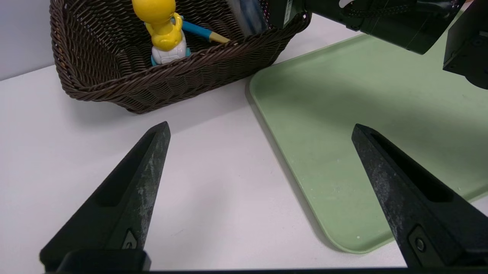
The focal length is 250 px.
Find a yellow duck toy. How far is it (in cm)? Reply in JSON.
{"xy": [154, 10], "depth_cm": 29.2}
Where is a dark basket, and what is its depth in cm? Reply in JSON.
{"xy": [102, 45], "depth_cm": 36.9}
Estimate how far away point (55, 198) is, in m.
0.308
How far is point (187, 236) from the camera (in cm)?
27.7
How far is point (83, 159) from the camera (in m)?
0.330
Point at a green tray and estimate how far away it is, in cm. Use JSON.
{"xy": [363, 82], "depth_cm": 35.6}
